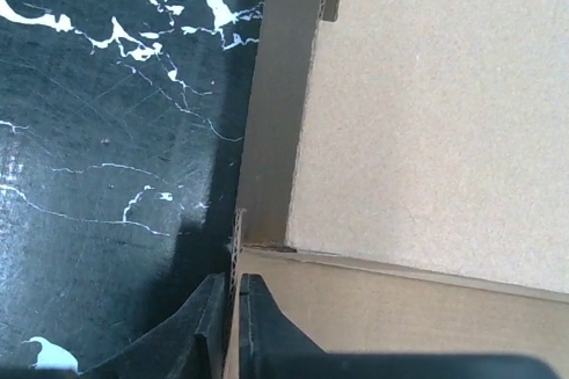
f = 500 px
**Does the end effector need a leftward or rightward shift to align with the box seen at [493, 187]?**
right

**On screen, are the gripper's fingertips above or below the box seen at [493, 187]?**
below

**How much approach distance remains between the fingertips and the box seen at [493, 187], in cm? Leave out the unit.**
2

